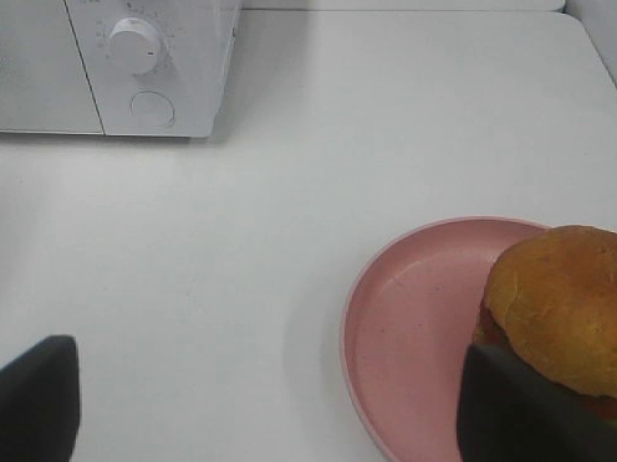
range to the burger at (586,312): 287 mm
depth diff the spot at pixel (95,333) - the spot at pixel (560,283): 103 mm
viewer distance to the pink plate at (412,321): 404 mm
the spot at pixel (478,275) z distance from camera: 430 mm
closest to lens, the spot at pixel (190,34) or the spot at pixel (428,162): the spot at pixel (190,34)
closer one (the spot at pixel (70,107), the spot at pixel (513,308)): the spot at pixel (513,308)
